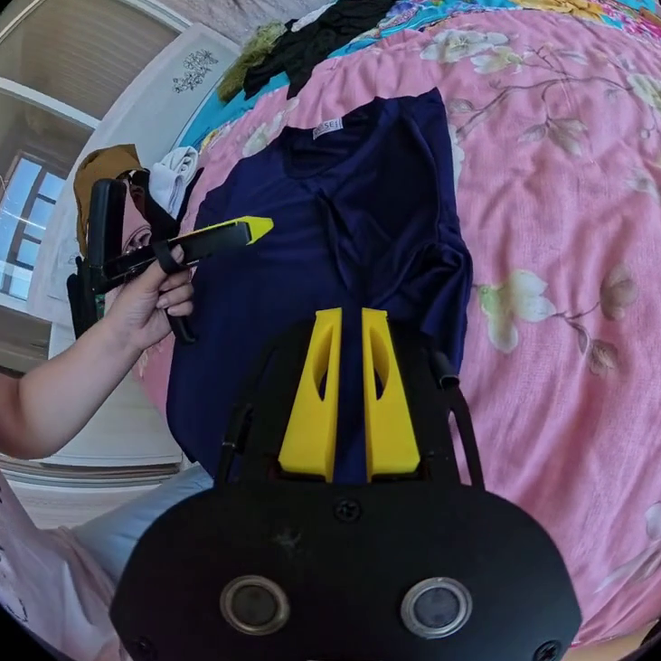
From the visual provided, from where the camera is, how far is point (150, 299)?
22.5 centimetres

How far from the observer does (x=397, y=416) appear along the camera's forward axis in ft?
0.23

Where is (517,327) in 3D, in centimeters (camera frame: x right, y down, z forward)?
(12.7, 0.0, 14.4)

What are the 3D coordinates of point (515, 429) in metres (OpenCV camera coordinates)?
(0.123, 0.070, 0.136)

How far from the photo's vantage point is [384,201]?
0.24 m

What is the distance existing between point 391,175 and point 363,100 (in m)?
0.17

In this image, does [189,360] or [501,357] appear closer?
[501,357]

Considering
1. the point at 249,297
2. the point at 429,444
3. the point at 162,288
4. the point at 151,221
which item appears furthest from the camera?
the point at 151,221

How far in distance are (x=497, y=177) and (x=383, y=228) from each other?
12.0cm

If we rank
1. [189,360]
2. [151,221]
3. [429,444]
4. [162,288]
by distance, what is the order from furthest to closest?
[151,221], [189,360], [162,288], [429,444]

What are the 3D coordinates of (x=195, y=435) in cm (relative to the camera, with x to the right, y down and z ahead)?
(-22.8, 17.9, 38.0)

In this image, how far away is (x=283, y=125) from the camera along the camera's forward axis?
1.268ft

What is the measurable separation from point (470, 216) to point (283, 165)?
0.32 metres

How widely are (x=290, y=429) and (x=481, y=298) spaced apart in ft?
0.54

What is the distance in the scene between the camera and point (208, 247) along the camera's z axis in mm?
226

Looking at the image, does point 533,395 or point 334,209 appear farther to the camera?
point 334,209

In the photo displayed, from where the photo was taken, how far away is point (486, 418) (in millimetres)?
148

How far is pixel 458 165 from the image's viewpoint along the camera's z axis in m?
0.19

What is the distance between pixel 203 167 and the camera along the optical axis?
2.002 ft

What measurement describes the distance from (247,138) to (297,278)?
1.465 ft

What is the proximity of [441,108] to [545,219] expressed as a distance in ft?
0.60

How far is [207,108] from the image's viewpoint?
94.2 cm

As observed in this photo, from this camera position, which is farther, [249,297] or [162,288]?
[249,297]
